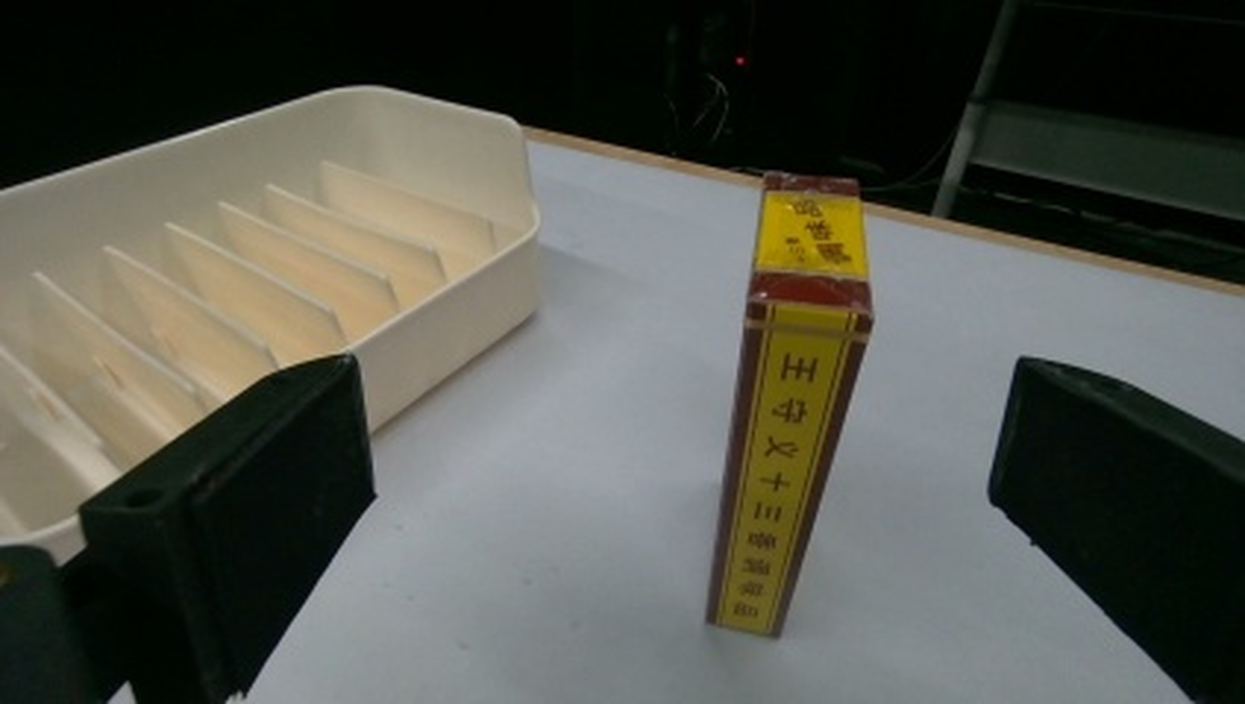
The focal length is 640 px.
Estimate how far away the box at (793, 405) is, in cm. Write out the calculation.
Actual span ≈ 2.2 cm
Opposite edges: (736, 398), (844, 412)
Span in pixels = √((844 - 736)² + (412 - 398)²) = 109 px
Depth = focal length × actual span / span in pixels = 640 × 2.2 / 109 = 12.9 cm
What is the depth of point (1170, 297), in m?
0.328
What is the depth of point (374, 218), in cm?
32.2
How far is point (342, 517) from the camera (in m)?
0.081
